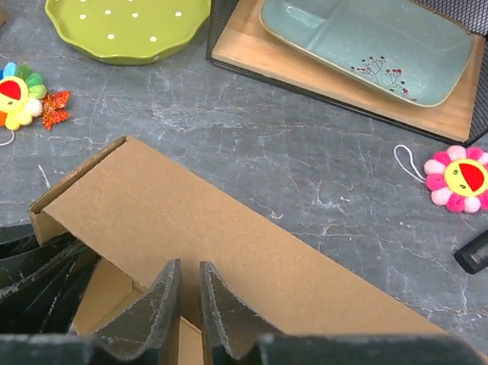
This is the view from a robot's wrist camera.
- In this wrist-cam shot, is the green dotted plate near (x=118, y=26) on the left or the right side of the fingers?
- left
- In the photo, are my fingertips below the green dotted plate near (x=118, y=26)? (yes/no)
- yes
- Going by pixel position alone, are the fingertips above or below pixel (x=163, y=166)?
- below
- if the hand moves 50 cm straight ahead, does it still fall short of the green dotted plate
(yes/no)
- no
